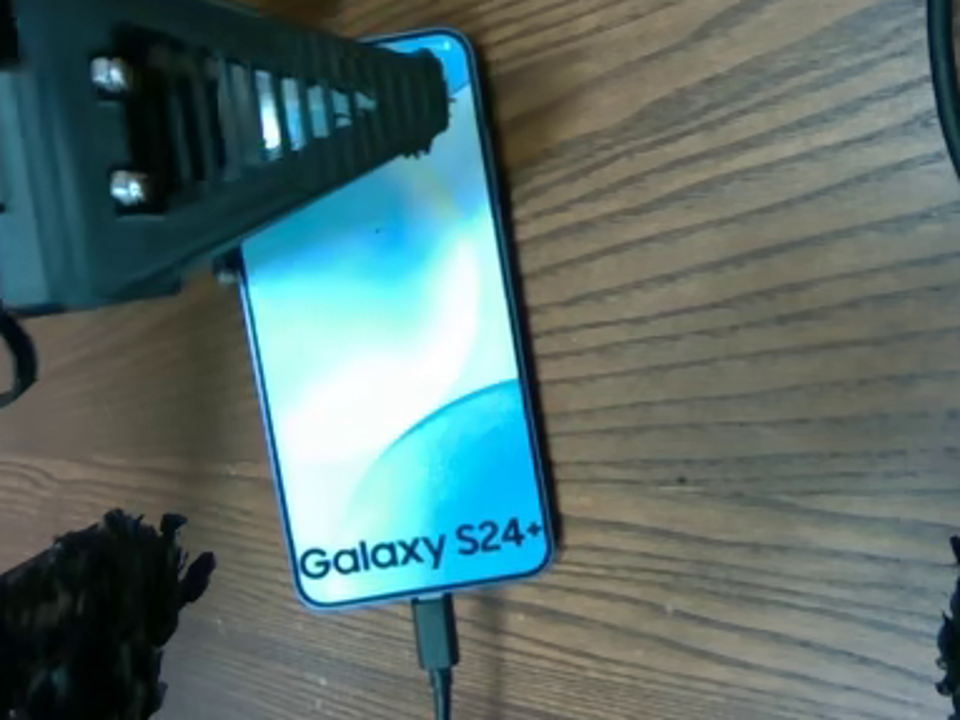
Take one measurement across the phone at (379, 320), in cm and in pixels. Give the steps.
Real size ≈ 8.2 cm
Edges: (249, 341), (514, 299)
Apparent size = sqrt((514 - 249)^2 + (341 - 299)^2) = 268 px
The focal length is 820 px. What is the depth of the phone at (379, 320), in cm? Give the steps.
Depth = focal length * real size / apparent size = 820 * 8.2 / 268 = 25.1 cm
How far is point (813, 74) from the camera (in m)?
0.184
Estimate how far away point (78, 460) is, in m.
0.402
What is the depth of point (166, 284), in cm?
17.1
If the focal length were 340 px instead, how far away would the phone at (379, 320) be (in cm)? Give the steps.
Depth = focal length * real size / apparent size = 340 * 8.2 / 268 = 10.4 cm
